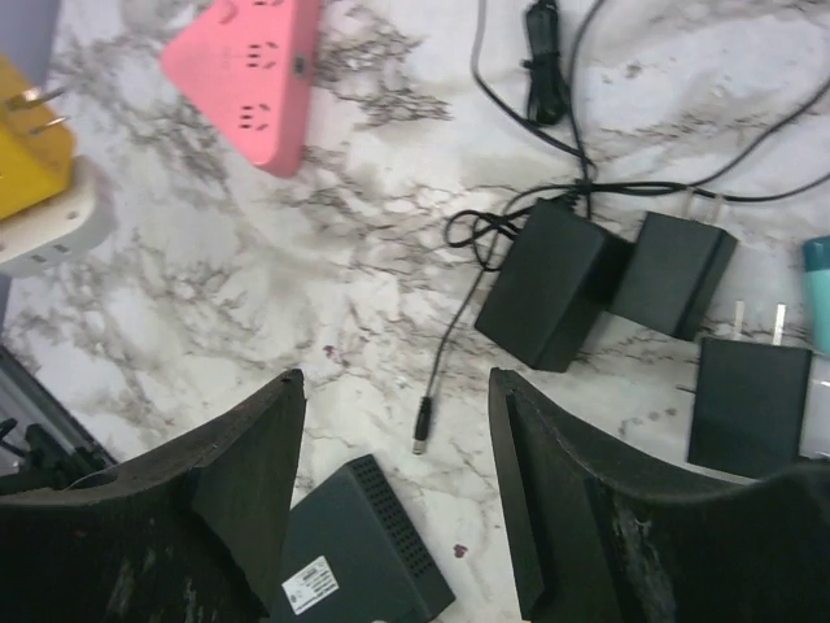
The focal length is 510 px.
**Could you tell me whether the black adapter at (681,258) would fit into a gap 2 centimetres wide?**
no

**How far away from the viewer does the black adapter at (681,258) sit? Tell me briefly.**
The black adapter at (681,258) is at a depth of 21.5 centimetres.

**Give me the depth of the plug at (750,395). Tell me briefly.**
Seen from the camera, the plug at (750,395) lies at a depth of 18.3 centimetres.

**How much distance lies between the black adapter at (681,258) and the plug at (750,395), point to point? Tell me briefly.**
The distance from the black adapter at (681,258) to the plug at (750,395) is 6.3 centimetres.

